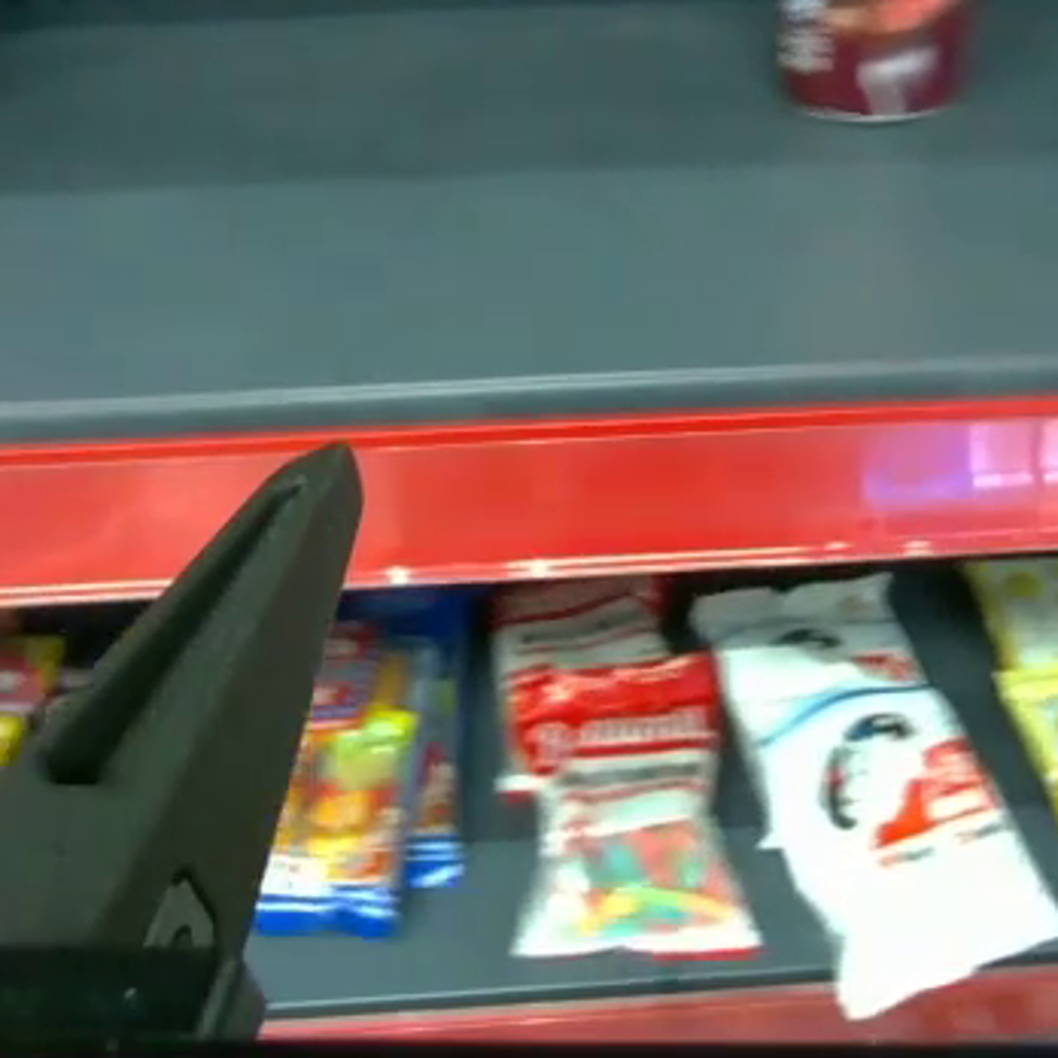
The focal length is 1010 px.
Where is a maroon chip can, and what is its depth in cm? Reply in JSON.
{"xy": [871, 13], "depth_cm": 32.7}
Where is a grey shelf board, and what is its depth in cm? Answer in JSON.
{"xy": [451, 211], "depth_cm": 30.9}
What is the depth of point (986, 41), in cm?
41.0
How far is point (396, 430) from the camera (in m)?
0.232
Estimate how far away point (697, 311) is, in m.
0.263
